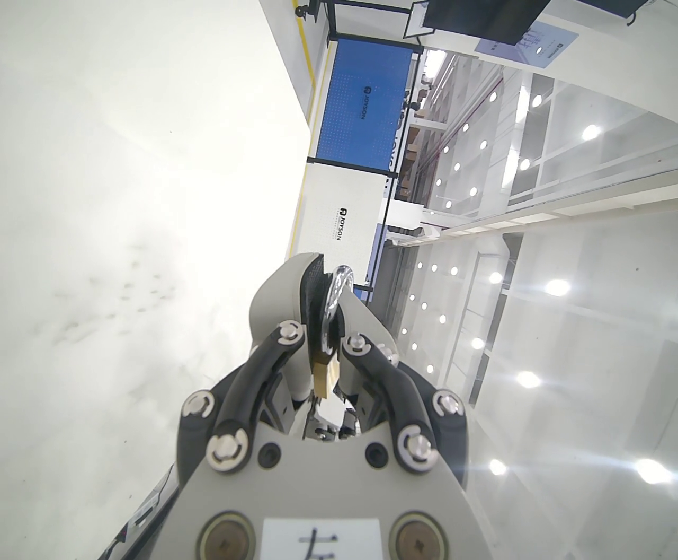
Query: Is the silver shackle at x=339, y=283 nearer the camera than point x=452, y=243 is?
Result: yes
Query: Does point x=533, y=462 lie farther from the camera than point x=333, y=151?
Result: yes
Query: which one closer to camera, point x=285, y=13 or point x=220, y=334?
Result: point x=220, y=334
